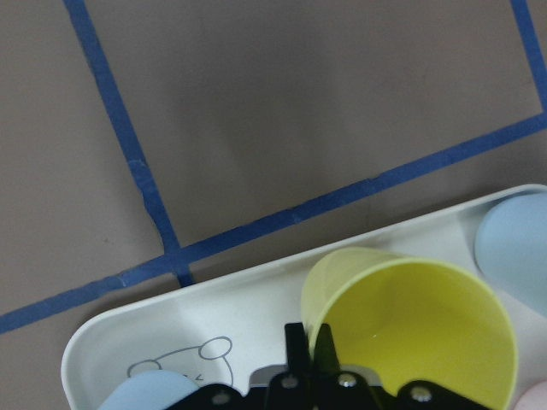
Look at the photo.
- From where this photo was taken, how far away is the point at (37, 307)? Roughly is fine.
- The distance from the camera to the point at (37, 307) is 216 mm.
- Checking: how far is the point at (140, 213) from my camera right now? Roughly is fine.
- In camera coordinates, the point at (140, 213) has a depth of 218 mm.
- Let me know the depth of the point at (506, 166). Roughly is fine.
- The z-distance from the camera to the point at (506, 166) is 239 mm.
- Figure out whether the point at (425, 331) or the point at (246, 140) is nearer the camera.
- For the point at (246, 140) versus the point at (425, 331), closer to the camera is the point at (425, 331).
